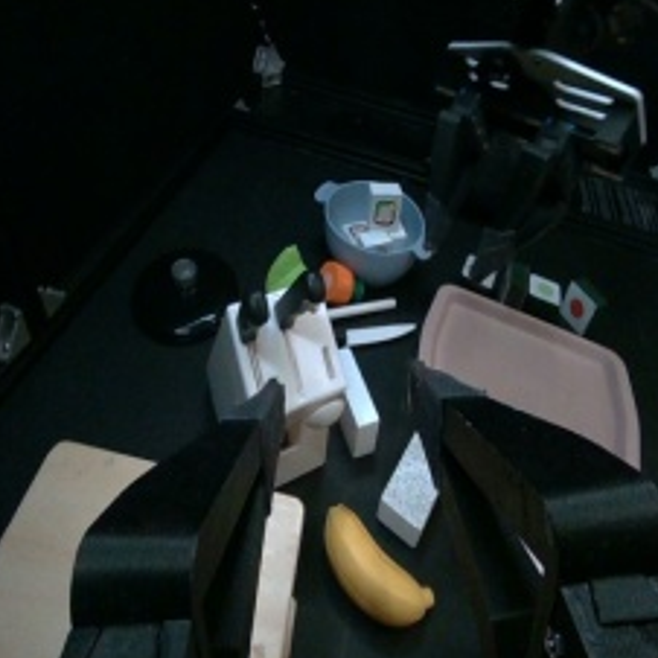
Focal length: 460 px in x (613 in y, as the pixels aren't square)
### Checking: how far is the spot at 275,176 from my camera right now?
approx. 60.7 centimetres

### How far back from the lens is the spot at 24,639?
approx. 19.6 centimetres

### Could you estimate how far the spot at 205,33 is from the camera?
approx. 57.8 centimetres

